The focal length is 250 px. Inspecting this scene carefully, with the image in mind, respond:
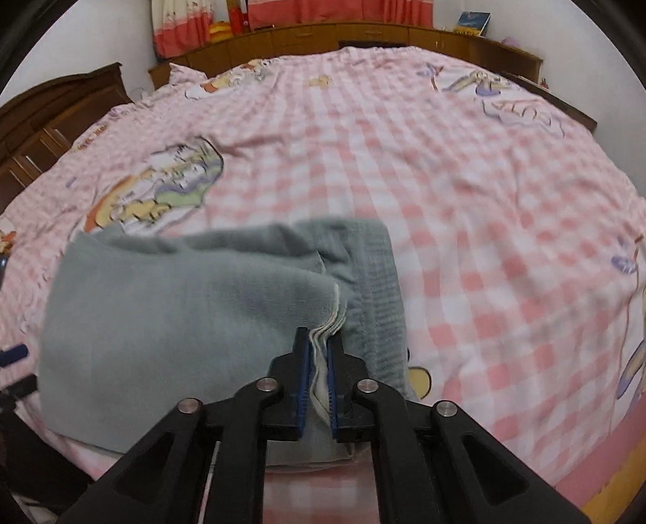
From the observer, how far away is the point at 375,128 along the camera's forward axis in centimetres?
29.7

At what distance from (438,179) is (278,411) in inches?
9.60

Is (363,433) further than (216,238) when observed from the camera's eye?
No

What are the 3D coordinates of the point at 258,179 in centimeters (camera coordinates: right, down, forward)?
(-7.0, -9.0, 26.2)

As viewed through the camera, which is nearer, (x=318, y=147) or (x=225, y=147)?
(x=318, y=147)

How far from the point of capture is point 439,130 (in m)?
0.283

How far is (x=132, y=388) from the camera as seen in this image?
0.331 feet

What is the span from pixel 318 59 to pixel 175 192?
0.659 metres

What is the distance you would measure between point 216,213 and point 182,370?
0.162 metres

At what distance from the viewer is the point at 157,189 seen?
26.5 cm

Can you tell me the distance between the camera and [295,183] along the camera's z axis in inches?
9.44

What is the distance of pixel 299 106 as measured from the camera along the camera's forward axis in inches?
14.72

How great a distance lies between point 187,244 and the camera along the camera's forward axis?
0.175 m

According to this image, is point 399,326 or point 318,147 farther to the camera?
point 318,147

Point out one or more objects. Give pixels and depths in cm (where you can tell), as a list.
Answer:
- wooden cabinet (54, 114)
- grey pants (178, 316): 12.5 cm

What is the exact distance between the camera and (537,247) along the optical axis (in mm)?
143

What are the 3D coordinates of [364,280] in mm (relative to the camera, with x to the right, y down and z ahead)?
(21, 9, 124)
